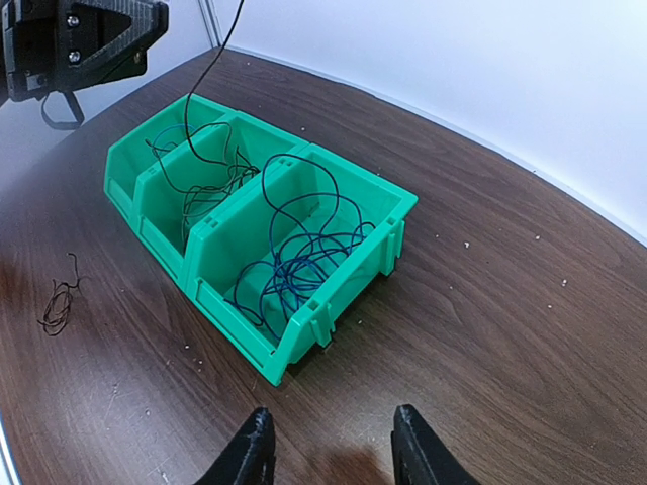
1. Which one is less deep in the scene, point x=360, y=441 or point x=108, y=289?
Point x=360, y=441.
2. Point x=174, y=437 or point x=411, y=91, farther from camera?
Point x=411, y=91.
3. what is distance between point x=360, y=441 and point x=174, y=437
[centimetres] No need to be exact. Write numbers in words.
Sixteen centimetres.
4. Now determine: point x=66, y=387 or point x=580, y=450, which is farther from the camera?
Point x=66, y=387.
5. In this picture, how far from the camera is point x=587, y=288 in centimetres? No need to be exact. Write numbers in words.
Twenty-eight centimetres.
